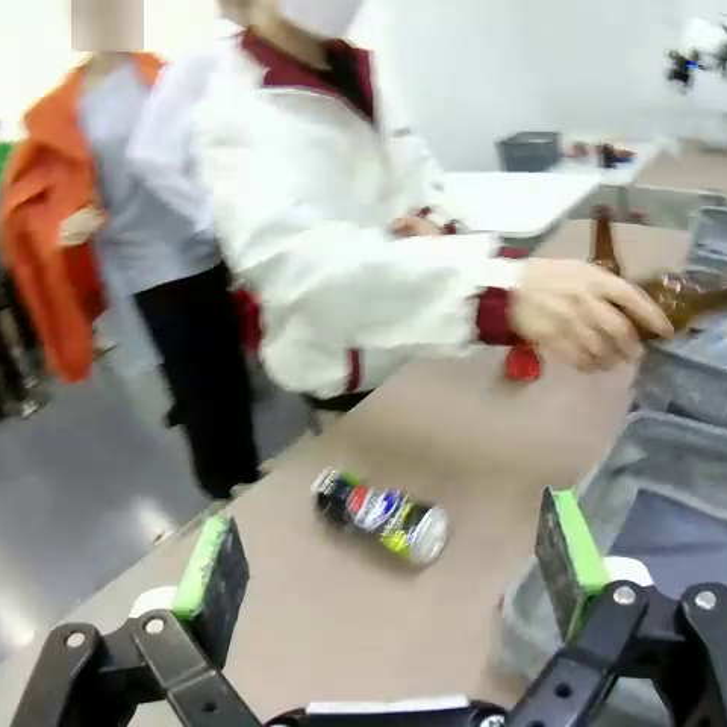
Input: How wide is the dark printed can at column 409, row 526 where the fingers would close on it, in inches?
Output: Around 1.8 inches, I'd say.
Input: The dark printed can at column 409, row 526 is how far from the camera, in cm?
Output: That's 45.1 centimeters.
